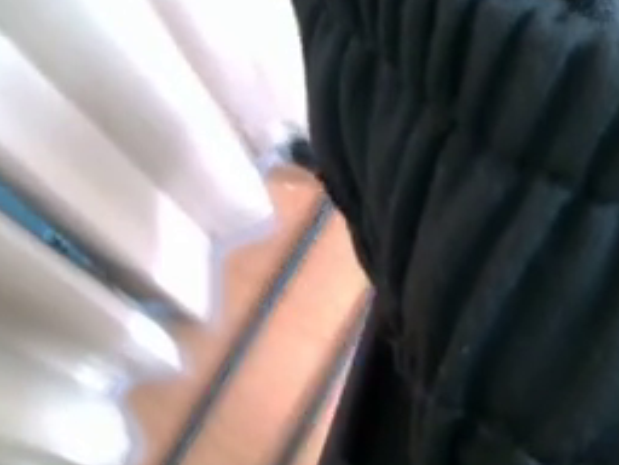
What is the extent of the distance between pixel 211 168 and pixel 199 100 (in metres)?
0.106

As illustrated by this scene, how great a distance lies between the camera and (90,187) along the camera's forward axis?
1.006 m

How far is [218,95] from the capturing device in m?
1.245

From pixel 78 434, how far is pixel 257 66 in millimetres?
600

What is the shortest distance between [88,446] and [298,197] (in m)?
0.538

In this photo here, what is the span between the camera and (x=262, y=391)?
1303 millimetres

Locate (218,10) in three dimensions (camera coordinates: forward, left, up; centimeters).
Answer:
(108.7, 11.5, 29.2)

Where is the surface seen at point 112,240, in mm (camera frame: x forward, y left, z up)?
(1045, 245, -12)

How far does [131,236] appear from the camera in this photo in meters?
1.096

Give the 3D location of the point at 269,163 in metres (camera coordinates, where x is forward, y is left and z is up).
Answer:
(1.449, 0.066, 0.122)

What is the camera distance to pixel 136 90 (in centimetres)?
98.8

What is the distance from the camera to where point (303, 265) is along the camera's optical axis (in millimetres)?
1373

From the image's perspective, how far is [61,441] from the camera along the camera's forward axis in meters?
1.139

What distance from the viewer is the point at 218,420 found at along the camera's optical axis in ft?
4.270

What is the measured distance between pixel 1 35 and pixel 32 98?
0.074m

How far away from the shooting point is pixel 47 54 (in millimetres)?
898
